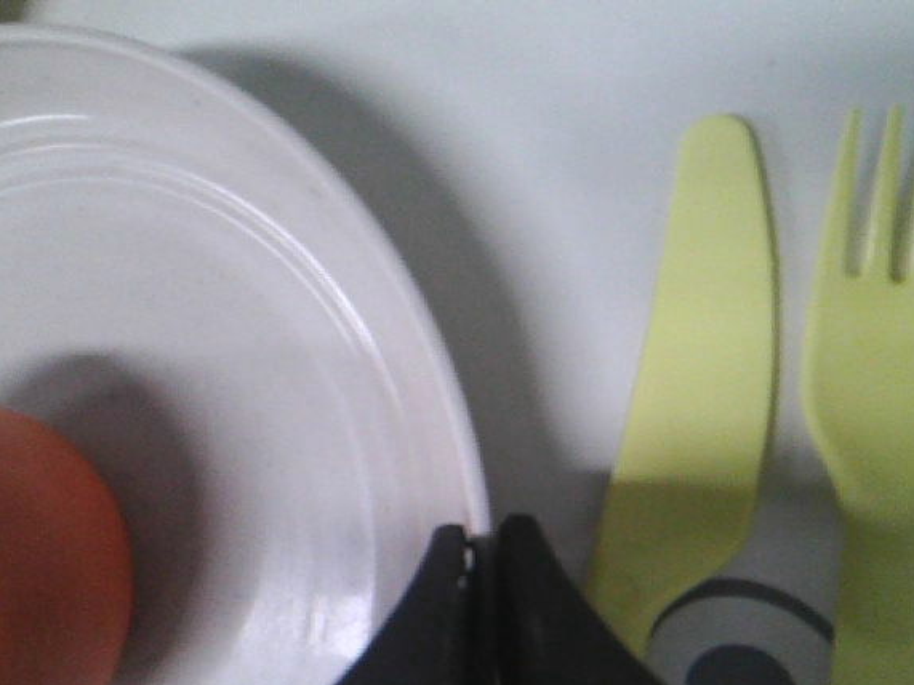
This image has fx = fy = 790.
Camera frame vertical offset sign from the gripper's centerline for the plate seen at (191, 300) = up
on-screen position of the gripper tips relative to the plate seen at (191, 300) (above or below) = below
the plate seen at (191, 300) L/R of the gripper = left
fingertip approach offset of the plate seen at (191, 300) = 5.2 cm
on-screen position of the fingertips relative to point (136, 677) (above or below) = above
